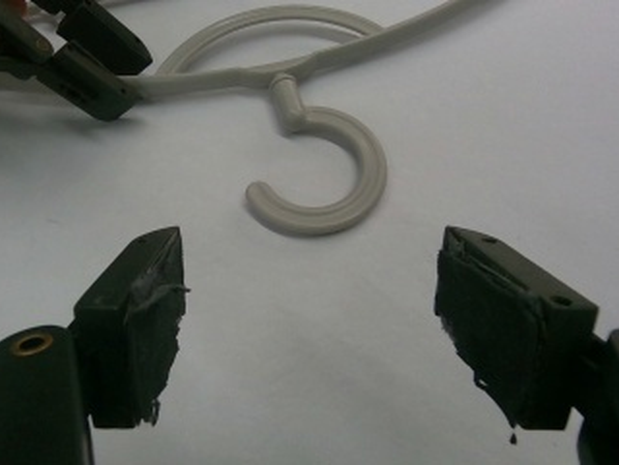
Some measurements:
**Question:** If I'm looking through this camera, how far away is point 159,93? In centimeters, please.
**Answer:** 21 centimeters.

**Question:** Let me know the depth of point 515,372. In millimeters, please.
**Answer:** 77 millimeters.

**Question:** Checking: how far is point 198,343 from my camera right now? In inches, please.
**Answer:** 6 inches.

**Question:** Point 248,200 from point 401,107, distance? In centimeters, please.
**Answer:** 9 centimeters.

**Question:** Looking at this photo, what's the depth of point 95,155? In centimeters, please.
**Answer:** 19 centimeters.

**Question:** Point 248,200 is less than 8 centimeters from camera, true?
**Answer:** No.

